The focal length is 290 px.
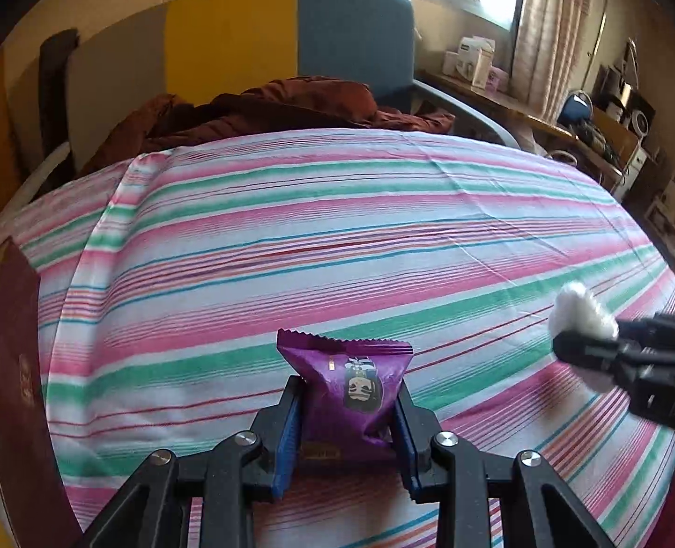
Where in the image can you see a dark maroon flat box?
(16, 354)

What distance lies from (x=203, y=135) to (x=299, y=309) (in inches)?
13.93

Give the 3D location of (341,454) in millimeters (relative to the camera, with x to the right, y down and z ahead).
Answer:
(1, 62, 85)

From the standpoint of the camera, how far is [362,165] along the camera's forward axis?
27.6 cm

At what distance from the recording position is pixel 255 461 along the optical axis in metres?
0.065

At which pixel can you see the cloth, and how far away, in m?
[332,224], 0.206 m

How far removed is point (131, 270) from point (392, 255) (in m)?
0.181

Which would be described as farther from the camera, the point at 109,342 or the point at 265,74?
the point at 265,74

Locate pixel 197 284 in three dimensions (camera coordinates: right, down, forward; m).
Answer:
(-0.084, 0.005, 0.159)

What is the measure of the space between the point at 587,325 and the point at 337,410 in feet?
0.445

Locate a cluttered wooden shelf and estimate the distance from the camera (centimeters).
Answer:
[505,103], 74.4 centimeters

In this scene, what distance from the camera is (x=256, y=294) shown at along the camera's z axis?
0.158 m

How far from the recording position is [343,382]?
0.302 feet

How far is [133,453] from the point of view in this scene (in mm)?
89

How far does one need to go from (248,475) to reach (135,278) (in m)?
0.157

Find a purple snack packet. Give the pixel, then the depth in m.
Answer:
(352,383), 0.092 m

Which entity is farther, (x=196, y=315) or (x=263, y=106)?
(x=263, y=106)

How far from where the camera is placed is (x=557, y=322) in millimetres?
125

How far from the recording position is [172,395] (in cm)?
11.2

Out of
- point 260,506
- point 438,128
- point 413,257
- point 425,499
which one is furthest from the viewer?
point 438,128

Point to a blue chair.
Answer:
[352,37]

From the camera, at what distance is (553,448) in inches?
4.02
